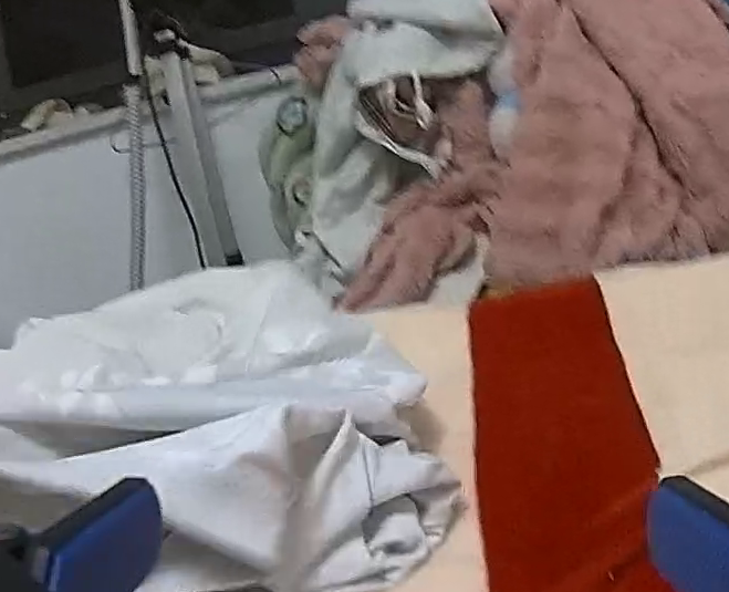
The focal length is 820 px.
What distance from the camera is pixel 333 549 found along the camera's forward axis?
308 millimetres

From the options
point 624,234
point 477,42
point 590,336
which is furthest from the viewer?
point 477,42

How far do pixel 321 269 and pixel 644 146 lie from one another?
49.7 cm

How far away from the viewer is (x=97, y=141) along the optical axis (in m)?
1.644

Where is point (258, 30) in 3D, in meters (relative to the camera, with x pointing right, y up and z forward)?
(-0.229, 0.561, 1.672)

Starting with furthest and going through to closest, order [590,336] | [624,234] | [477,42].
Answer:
[477,42], [624,234], [590,336]

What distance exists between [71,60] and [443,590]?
169.8 centimetres

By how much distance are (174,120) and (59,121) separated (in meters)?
0.514

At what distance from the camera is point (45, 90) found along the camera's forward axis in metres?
1.721

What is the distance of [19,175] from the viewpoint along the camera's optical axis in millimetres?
1674

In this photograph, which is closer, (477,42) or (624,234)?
(624,234)

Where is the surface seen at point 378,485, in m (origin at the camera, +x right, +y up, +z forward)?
(0.006, -0.077, 0.331)

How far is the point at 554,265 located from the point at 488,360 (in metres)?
0.517

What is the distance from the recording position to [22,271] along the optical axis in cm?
171.7

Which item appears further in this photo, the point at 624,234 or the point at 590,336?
the point at 624,234

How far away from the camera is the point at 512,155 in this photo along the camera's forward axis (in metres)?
1.017

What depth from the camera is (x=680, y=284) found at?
51.0 centimetres

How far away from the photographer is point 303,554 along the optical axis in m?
0.297

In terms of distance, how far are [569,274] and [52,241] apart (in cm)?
118.3

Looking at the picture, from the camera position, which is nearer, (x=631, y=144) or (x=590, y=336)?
(x=590, y=336)

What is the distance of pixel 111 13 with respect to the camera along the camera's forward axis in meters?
1.694

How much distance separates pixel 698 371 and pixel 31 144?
156.7cm

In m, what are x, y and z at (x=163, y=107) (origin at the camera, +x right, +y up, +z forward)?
(-0.357, 0.330, 1.396)
